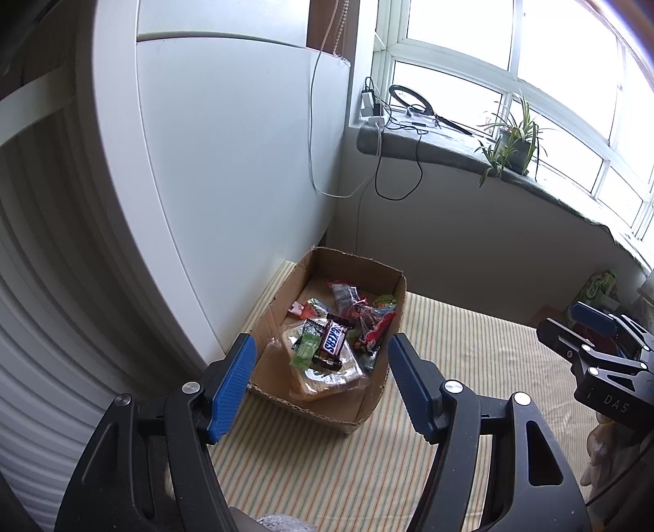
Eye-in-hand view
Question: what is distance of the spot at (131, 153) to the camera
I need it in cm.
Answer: Close to 12.4 cm.

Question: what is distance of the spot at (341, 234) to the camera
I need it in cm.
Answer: Close to 87.7 cm.

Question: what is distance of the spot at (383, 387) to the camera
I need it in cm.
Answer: Close to 25.8 cm.

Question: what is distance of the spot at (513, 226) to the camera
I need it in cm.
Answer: Close to 61.8 cm.

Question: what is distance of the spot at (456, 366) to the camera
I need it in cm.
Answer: Close to 34.0 cm.

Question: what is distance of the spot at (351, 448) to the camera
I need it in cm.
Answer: Close to 25.5 cm.

